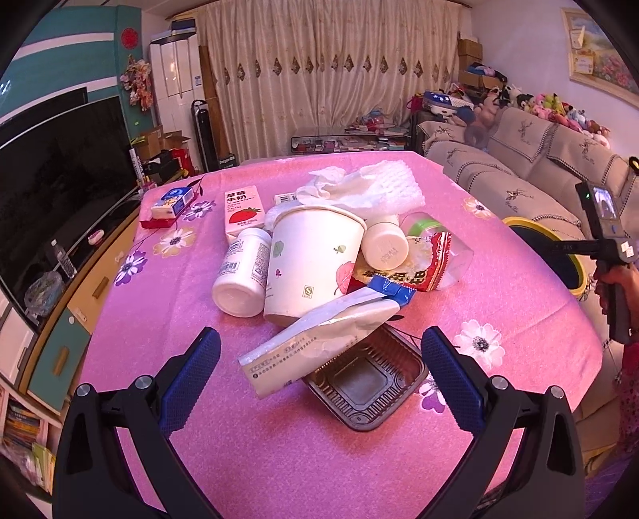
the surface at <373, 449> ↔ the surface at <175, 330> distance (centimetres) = 19.6
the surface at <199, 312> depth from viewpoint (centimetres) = 21.6
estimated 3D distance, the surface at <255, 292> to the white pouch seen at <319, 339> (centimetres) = 7.7
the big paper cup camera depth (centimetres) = 17.6
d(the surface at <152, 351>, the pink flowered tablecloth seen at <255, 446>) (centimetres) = 13.1
